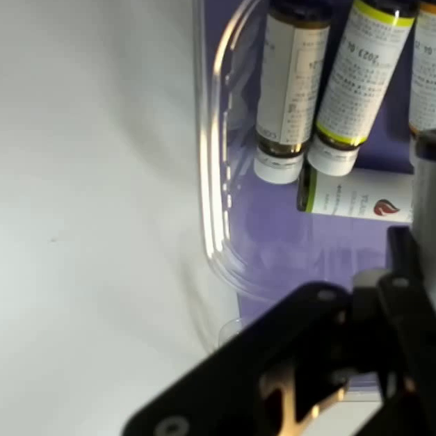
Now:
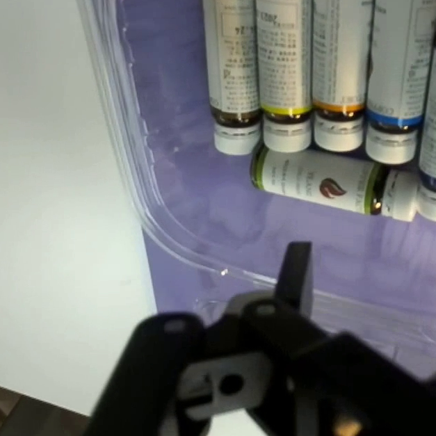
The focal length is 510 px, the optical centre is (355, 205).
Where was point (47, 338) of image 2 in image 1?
[107, 424]
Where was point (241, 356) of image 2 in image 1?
on the gripper
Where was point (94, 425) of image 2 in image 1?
on the gripper
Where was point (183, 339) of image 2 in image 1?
on the gripper
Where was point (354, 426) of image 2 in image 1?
on the gripper
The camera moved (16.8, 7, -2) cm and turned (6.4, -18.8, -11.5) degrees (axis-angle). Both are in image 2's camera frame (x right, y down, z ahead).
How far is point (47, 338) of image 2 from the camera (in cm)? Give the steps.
In image 1: (107, 424)
Lens distortion: small
Without the rotation = (107, 424) rotated by (-6.4, 18.8, 11.5) degrees = (243, 431)
Parallax in x = 243 - 47 = 196 px
Pixels from centre = 243 - 355 = -112 px
Depth = (focal length * move right - pixels from centre * move ahead) / parallax = (510 * 16.8 - (-112) * (-2)) / 196 = (8568 - 224) / 196 = 8344 / 196 = 42.6 cm
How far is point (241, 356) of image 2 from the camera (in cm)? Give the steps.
In image 1: it moves with the camera, so can't triangulate
Depth: about 11.2 cm
